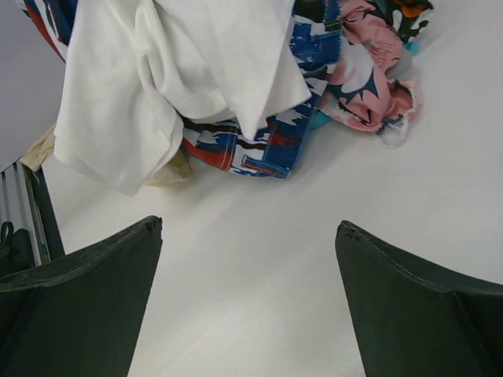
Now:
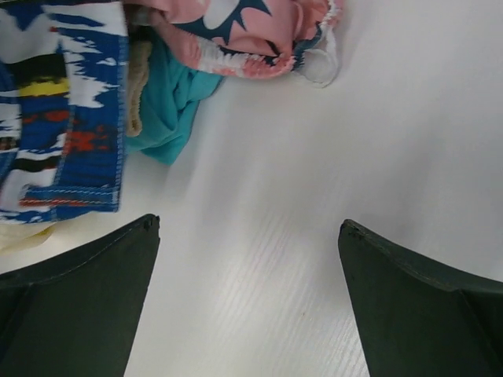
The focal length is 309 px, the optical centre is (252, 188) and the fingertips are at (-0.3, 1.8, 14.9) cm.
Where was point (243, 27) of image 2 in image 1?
[361, 98]
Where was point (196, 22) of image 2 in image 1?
[337, 86]
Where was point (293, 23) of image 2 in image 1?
[387, 108]
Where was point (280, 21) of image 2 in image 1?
[381, 103]
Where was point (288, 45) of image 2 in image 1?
[380, 117]
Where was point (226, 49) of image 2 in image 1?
[343, 106]
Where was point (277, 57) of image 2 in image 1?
[369, 123]
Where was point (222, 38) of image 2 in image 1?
[346, 99]
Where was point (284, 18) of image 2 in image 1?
[384, 103]
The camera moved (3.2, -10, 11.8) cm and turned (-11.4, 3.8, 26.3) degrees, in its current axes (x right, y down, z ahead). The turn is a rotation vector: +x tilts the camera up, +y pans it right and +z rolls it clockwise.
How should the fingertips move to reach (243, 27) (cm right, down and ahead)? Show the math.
Match in image 1: (361, 98)
Lens distortion: small
Corrected for the turn = (361, 98) rotated by (11.4, -3.8, -26.3) degrees = (279, -9)
Disparity in x = 279 - 243 = 36 px
Pixels from centre = 279 - 252 = 27 px
Depth = (focal length * move right - pixels from centre * move ahead) / disparity = (309 * 3.2 - 27 * 11.8) / 36 = (988.8 - 318.6) / 36 = 670.2 / 36 = 18.6 cm
Right of the camera = (x - centre x) * depth / focal length = (243 - 252) * 18.6 / 309 = -0.5 cm
Down from the camera = (y - centre y) * depth / focal length = (27 - 188) * 18.6 / 309 = -9.7 cm
Offset = (right, down, depth) - fingertips = (-0.5, -9.7, 18.6) - (-0.3, 1.8, 14.9) = (-0.2, -11.5, 3.7) cm
Between the fingers? no
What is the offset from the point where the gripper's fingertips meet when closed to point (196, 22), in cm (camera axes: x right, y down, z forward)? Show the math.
Match in image 1: (337, 86)
Lens distortion: small
Corrected for the turn = (337, 86) rotated by (11.4, -3.8, -26.3) degrees = (250, -10)
Disparity in x = 250 - 196 = 54 px
Pixels from centre = 250 - 252 = -2 px
Depth = (focal length * move right - pixels from centre * move ahead) / disparity = (309 * 3.2 - (-2) * 11.8) / 54 = (988.8 - (-23.6)) / 54 = 1012.4 / 54 = 18.7 cm
Right of the camera = (x - centre x) * depth / focal length = (196 - 252) * 18.7 / 309 = -3.4 cm
Down from the camera = (y - centre y) * depth / focal length = (22 - 188) * 18.7 / 309 = -10.0 cm
Offset = (right, down, depth) - fingertips = (-3.4, -10.0, 18.7) - (-0.3, 1.8, 14.9) = (-3.1, -11.8, 3.8) cm
Between the fingers? no
